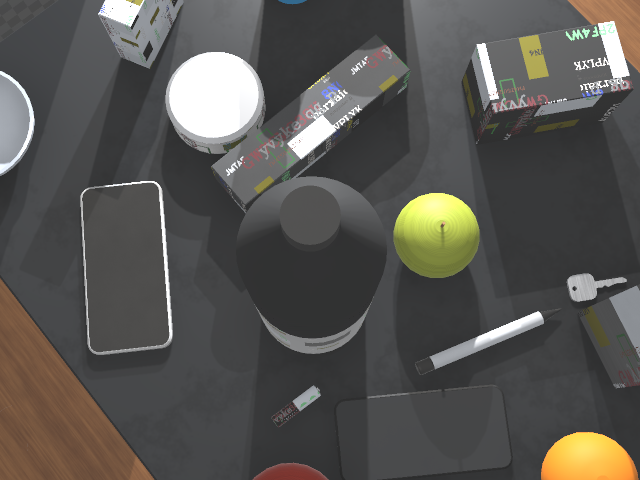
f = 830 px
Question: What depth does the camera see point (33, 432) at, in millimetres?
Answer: 1445 mm.

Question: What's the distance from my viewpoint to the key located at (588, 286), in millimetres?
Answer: 709 mm.

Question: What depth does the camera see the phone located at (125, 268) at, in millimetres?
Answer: 707 mm.

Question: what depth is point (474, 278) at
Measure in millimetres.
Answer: 714 mm.

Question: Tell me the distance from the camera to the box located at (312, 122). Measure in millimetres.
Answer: 705 mm.

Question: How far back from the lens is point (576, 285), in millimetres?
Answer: 709 mm.

